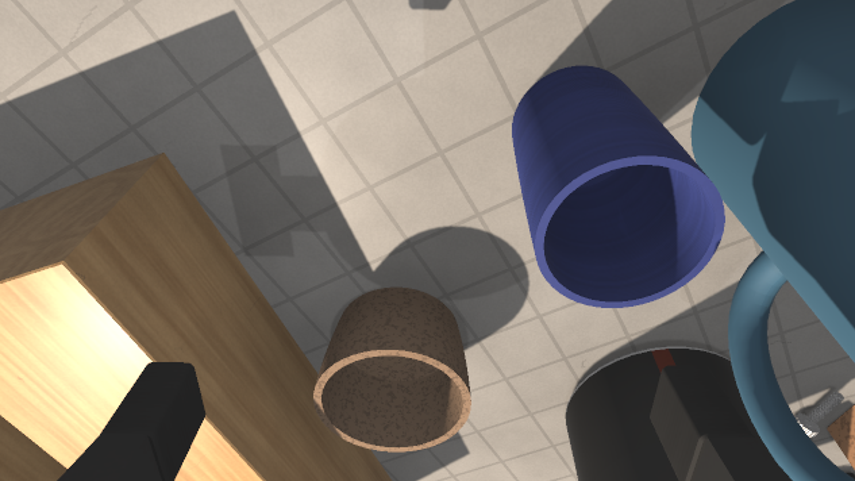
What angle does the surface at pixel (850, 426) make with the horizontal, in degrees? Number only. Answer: 90
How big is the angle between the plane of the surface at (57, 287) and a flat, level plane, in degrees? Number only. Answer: 0
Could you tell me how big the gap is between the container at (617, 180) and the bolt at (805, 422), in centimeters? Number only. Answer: 14.6
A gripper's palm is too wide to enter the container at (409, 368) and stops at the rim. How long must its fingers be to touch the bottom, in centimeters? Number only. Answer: 2.8
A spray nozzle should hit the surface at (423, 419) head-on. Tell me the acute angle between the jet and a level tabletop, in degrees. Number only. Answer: 4
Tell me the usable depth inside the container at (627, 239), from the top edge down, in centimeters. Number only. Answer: 4.9
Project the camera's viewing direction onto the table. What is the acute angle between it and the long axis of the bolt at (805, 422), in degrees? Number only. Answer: 16
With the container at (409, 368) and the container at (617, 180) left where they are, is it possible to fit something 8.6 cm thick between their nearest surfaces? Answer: No.
